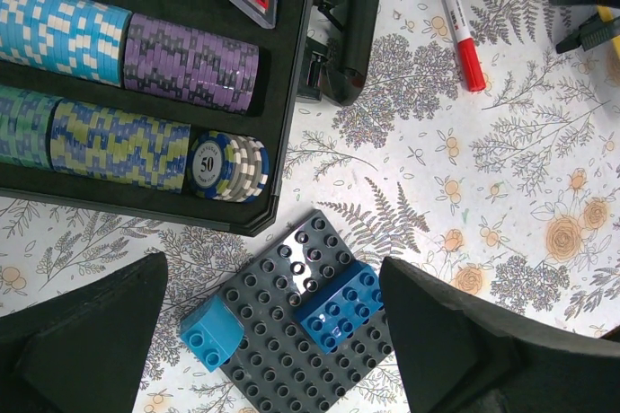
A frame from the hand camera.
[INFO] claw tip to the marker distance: 27 cm
